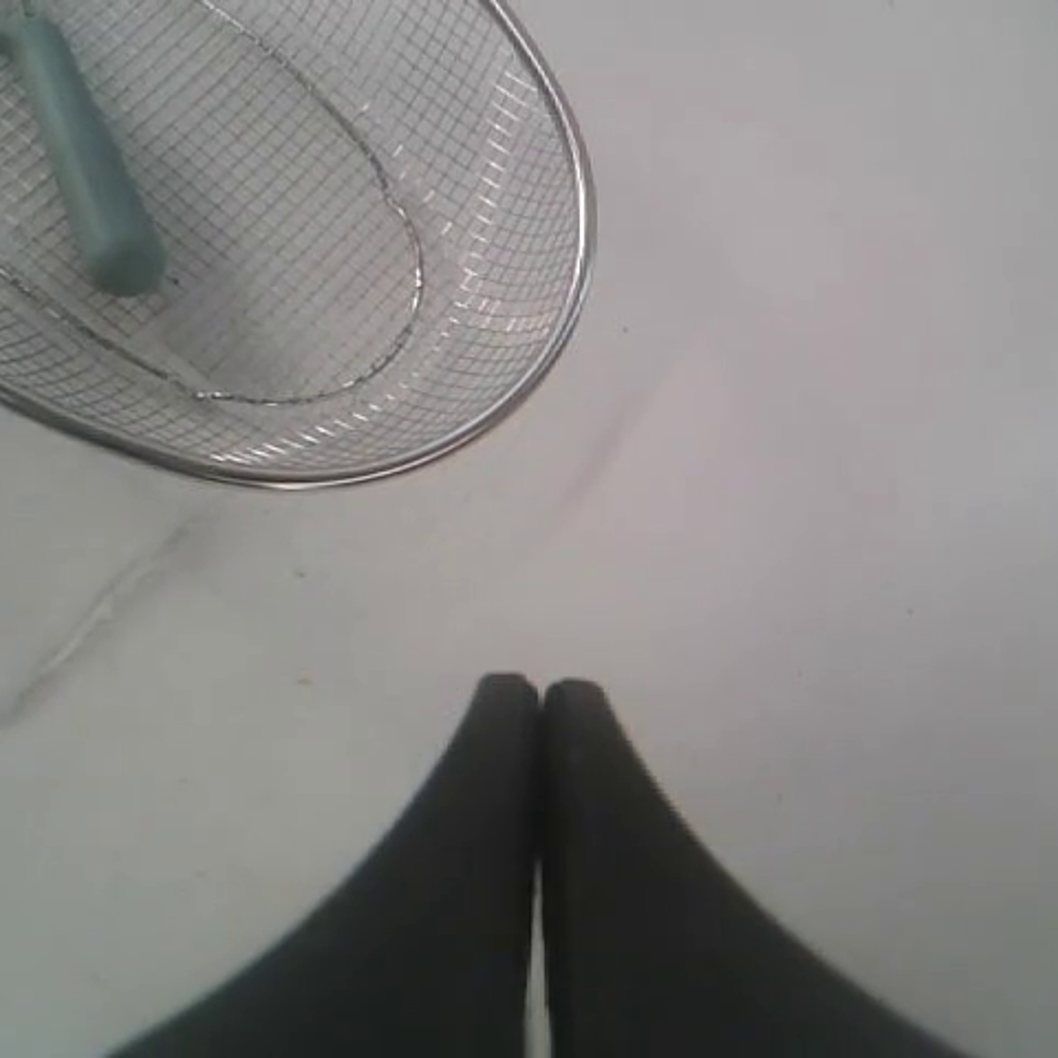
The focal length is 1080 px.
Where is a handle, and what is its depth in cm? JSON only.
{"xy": [126, 258], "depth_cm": 34.5}
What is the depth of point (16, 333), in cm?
35.7
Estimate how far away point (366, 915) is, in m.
0.074
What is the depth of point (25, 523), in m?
0.340
